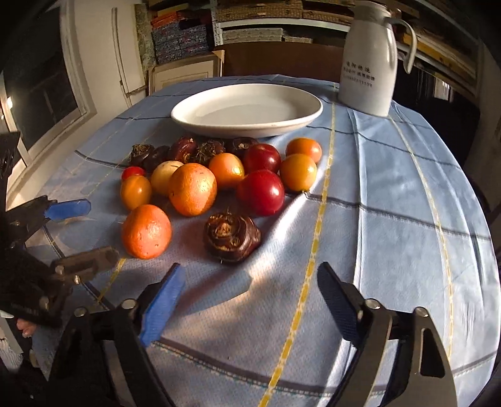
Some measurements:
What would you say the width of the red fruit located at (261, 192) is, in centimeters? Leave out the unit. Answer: 4.0
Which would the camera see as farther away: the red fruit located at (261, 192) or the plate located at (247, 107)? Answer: plate
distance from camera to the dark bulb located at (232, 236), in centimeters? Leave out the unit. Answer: 13.7
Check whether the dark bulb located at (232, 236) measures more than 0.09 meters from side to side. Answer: No
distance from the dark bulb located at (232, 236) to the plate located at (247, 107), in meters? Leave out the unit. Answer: 0.289
